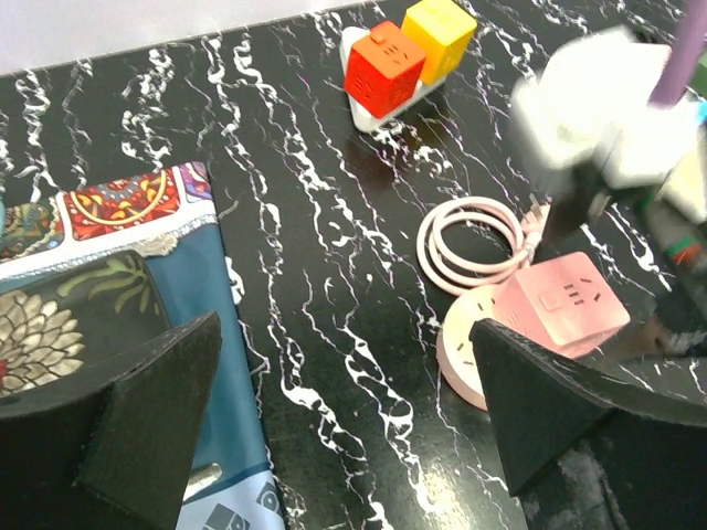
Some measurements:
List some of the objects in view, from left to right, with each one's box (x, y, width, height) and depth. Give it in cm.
1. blue patterned cloth: [0, 162, 285, 368]; 38.8 cm
2. black floral tray: [0, 251, 170, 145]; 35.7 cm
3. white plastic holder: [339, 26, 107, 108]; 48.0 cm
4. red cube: [344, 21, 82, 98]; 41.8 cm
5. yellow cube: [401, 0, 76, 85]; 45.0 cm
6. coiled pink cord: [416, 197, 131, 99]; 39.1 cm
7. pink cube: [494, 253, 136, 105]; 28.6 cm
8. white plastic holder: [510, 26, 187, 171]; 14.0 cm

